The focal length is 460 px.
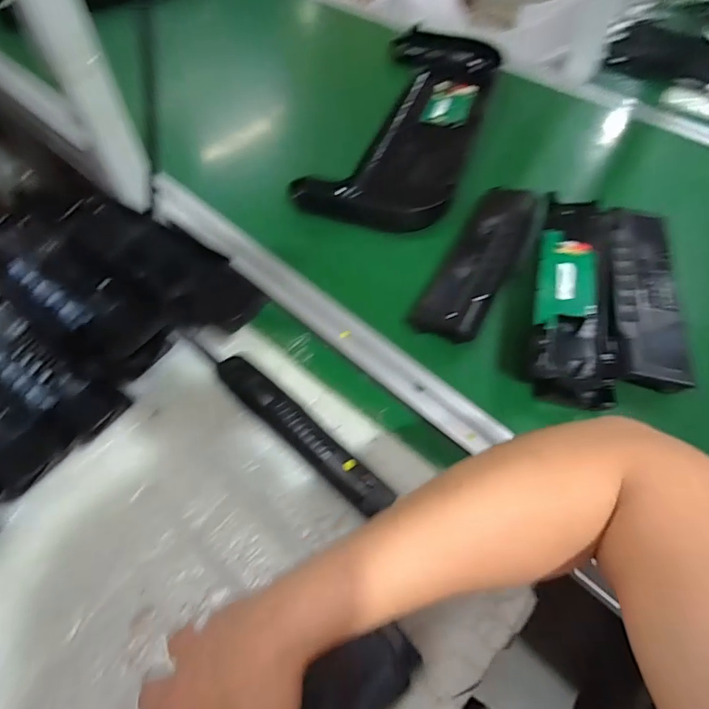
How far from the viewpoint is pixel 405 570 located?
22.9 centimetres

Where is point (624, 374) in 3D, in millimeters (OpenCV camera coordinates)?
(264, 19, 459)

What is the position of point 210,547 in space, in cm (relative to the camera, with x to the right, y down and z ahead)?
(-11.8, 15.8, 38.0)

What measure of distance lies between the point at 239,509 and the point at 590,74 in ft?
2.969

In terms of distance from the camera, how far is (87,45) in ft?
1.339

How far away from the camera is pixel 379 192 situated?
0.625m

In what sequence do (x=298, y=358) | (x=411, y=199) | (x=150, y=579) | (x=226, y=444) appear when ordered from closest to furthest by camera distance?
(x=150, y=579), (x=226, y=444), (x=298, y=358), (x=411, y=199)

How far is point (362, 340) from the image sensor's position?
1.643 ft

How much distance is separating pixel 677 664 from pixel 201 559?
317mm

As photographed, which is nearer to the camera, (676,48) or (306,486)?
(306,486)

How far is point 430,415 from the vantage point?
45.2cm

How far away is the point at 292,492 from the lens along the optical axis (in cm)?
40.6

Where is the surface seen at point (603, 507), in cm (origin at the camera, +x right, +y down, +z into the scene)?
(12.0, 7.4, 22.8)

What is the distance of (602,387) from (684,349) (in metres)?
0.102

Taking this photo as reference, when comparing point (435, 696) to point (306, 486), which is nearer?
point (435, 696)

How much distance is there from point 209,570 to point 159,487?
87 millimetres

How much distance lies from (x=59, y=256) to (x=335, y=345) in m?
0.304

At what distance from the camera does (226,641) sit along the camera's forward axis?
249mm

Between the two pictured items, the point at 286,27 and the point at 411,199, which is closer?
the point at 411,199

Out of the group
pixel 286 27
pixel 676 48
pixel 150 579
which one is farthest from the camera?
pixel 286 27

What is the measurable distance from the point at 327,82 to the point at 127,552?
1.430 meters

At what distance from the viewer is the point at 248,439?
1.400 ft

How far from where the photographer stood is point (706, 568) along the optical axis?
18.6 centimetres
